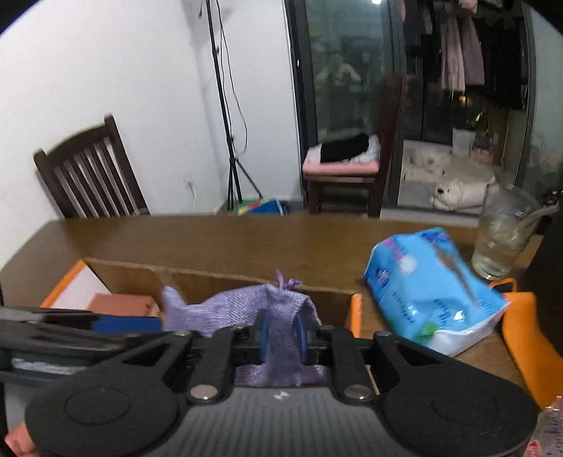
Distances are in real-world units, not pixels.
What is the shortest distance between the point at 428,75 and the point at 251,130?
221.3 cm

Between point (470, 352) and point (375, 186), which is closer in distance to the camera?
point (470, 352)

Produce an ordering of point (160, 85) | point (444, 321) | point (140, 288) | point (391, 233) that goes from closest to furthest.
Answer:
point (444, 321)
point (140, 288)
point (391, 233)
point (160, 85)

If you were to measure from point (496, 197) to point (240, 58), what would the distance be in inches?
59.56

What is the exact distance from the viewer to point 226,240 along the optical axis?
370mm

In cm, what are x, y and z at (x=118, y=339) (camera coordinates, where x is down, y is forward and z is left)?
(3.8, 9.6, 7.3)

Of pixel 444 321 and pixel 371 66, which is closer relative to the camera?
pixel 444 321

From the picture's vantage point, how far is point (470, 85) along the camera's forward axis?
5.696 ft

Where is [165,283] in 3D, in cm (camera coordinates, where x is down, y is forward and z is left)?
(2.9, 24.4, 11.7)

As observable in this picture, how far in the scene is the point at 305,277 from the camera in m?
0.298

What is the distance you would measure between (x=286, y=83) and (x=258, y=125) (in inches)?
12.51

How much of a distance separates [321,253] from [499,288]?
23.5cm

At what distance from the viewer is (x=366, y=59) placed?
47.06 inches

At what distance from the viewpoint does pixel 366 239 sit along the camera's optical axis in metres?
0.338

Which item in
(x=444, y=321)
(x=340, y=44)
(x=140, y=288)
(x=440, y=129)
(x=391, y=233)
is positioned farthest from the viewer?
(x=440, y=129)

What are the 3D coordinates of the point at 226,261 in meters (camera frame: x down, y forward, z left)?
(0.009, 0.334, 0.072)

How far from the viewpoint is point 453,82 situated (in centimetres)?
166.5

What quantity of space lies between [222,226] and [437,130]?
123.36 inches

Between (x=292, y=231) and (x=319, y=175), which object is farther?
(x=319, y=175)

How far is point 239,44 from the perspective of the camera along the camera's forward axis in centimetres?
112.6

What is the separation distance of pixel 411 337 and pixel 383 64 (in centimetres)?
165.3

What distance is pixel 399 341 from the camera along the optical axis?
83mm

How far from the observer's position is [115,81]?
0.742m
